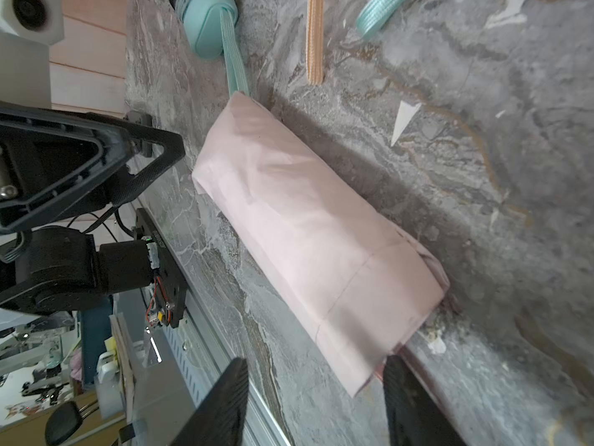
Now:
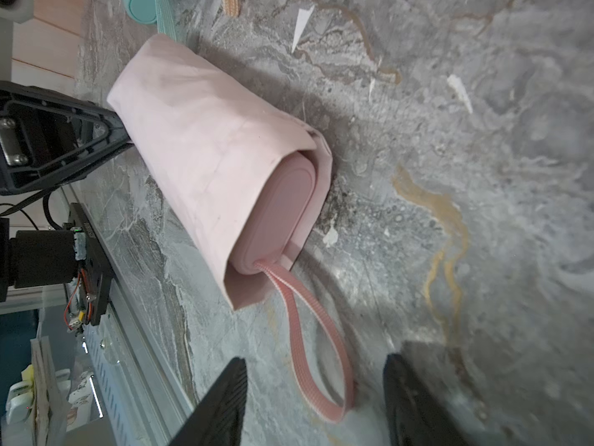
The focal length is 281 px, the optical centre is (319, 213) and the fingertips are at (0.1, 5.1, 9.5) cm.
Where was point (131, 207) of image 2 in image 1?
[203, 233]
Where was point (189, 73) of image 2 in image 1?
[283, 161]
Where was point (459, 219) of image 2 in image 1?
out of view
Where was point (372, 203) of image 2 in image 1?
[489, 333]
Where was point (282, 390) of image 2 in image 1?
out of view
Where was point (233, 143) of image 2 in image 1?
[357, 277]
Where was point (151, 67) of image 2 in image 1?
[244, 151]
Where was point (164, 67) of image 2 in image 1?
[258, 153]
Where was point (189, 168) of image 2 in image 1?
[305, 278]
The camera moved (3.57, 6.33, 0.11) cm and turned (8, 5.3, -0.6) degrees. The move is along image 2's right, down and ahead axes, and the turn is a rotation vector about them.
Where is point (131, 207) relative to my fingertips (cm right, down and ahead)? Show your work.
Same point in image 1: (203, 233)
Lens distortion: small
Without the rotation = (203, 233) rotated by (-8, -5.3, 0.6) degrees = (168, 273)
Shift in y = 273 - 207 = 66 px
Pixels from centre = 273 - 213 = 60 px
Depth = (focal length * move down - pixels from centre * move ahead) / shift = (281 * 6.33 - 60 * 0.11) / 66 = (1778.73 - 6.6) / 66 = 1772.13 / 66 = 26.9 cm
Right of the camera = (x - centre x) * depth / focal length = (131 - 319) * 26.9 / 281 = -18.0 cm
Down from the camera = (y - centre y) * depth / focal length = (207 - 213) * 26.9 / 281 = -0.6 cm
From the fingertips = (right, down, depth) - fingertips = (-18.0, -0.6, 26.9) - (0.1, 5.1, 9.5) = (-18.1, -5.7, 17.4) cm
Would closing now pinch that exact spot? no
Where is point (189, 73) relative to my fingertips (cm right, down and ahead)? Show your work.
Same point in image 1: (283, 161)
Lens distortion: small
Without the rotation = (283, 161) rotated by (-8, -5.3, 0.6) degrees = (257, 200)
Shift in y = 200 - 73 = 127 px
Pixels from centre = 200 - 213 = -13 px
Depth = (focal length * move down - pixels from centre * move ahead) / shift = (281 * 6.33 - (-13) * 0.11) / 127 = (1778.73 - (-1.43)) / 127 = 1780.16 / 127 = 14.0 cm
Right of the camera: about -6.5 cm
Down from the camera: about -6.5 cm
From the fingertips = (right, down, depth) - fingertips = (-6.5, -6.5, 14.0) - (0.1, 5.1, 9.5) = (-6.6, -11.6, 4.5) cm
Would closing now pinch that exact spot? no
